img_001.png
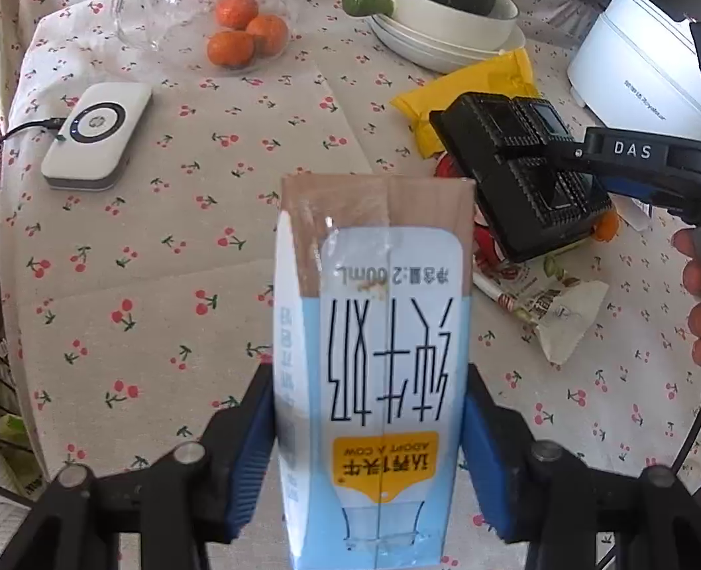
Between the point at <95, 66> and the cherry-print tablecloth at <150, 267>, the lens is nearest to the cherry-print tablecloth at <150, 267>.
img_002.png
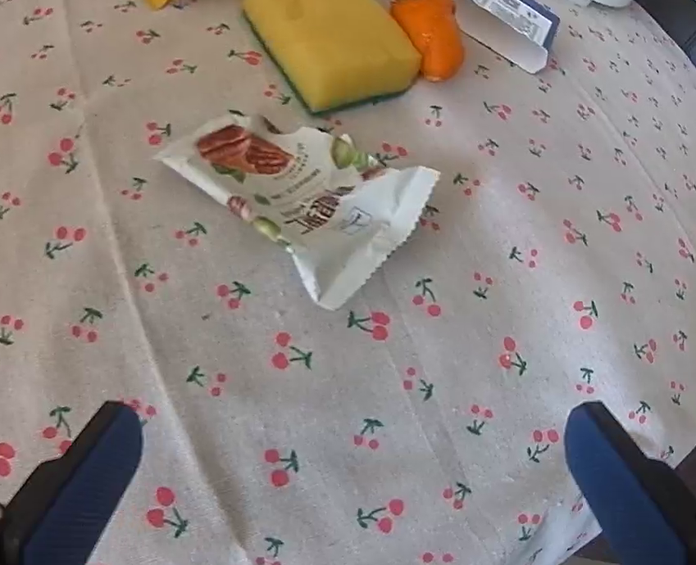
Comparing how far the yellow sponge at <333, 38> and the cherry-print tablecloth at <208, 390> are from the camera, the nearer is the cherry-print tablecloth.
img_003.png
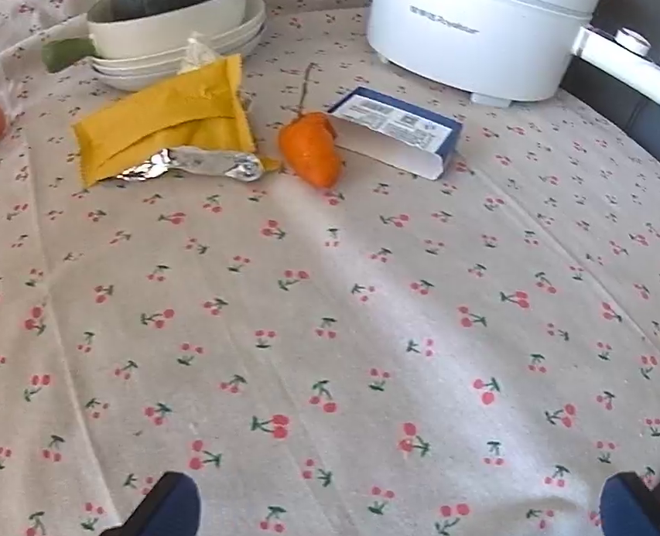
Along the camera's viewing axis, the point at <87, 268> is 26 cm out.
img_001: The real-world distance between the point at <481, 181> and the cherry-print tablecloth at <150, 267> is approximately 19 cm.
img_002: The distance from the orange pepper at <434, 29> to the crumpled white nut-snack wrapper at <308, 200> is 12 cm.
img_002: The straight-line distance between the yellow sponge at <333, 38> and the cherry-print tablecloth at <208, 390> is 17 cm.
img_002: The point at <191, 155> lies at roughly 19 cm from the camera.
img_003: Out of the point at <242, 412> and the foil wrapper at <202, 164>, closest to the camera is the point at <242, 412>.
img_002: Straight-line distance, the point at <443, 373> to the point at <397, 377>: 2 cm.
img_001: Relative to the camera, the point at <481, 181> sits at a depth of 22 cm.
